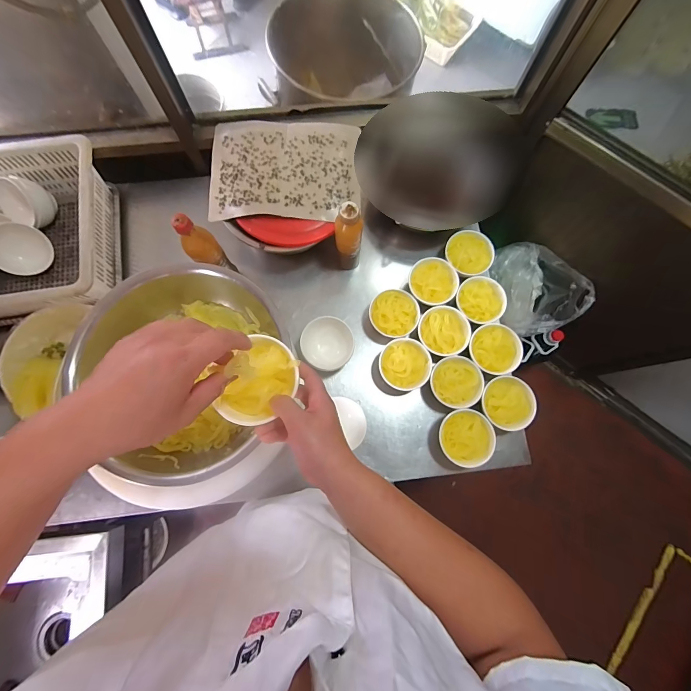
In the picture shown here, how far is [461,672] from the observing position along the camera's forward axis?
264 millimetres

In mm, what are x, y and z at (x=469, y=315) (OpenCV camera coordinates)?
(288, -70, 760)

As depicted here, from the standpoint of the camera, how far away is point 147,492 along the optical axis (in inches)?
25.42

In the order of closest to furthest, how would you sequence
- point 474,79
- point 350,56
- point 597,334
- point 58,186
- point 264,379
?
point 264,379 < point 58,186 < point 350,56 < point 597,334 < point 474,79

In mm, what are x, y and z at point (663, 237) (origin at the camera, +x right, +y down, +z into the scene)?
(1033, -351, 1061)

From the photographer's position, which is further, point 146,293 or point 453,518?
point 453,518

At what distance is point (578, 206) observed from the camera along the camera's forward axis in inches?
37.53

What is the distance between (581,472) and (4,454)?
2.039 meters

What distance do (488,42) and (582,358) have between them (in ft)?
5.881

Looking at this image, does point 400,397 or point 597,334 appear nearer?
point 400,397

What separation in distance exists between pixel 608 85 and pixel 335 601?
2685 mm

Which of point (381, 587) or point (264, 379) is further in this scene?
point (264, 379)

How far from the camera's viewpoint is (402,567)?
0.339 m

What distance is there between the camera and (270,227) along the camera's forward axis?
2.372ft

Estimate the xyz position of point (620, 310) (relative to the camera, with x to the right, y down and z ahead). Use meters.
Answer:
(1.099, -0.138, 1.303)

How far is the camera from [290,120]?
30.83 inches

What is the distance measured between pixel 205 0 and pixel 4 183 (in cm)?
190.8

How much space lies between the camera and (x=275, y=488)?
70.4cm

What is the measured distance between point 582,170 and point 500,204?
22.7cm

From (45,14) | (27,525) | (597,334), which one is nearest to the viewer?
(27,525)

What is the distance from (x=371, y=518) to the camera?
0.352 metres

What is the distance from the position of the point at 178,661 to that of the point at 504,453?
2.257 ft

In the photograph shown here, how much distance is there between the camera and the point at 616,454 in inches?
63.30
